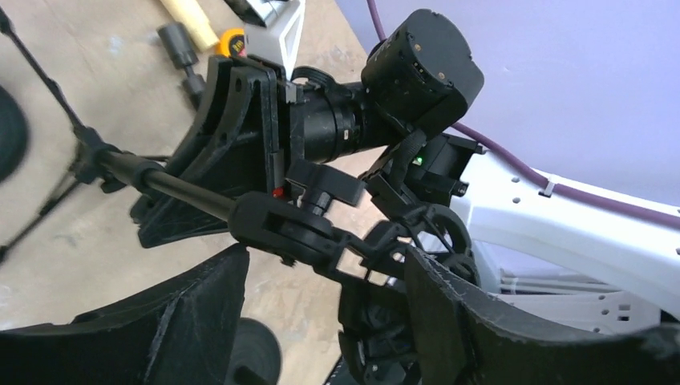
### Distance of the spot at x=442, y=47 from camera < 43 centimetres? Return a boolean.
true

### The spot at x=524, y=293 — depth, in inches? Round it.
About 30 inches from the camera.

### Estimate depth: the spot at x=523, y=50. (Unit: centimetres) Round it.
That's 46 centimetres.

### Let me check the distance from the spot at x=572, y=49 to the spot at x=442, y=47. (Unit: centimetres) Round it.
Close to 32 centimetres.

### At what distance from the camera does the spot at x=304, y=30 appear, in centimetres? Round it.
Its depth is about 49 centimetres.

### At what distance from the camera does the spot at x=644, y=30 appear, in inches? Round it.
Close to 15 inches.

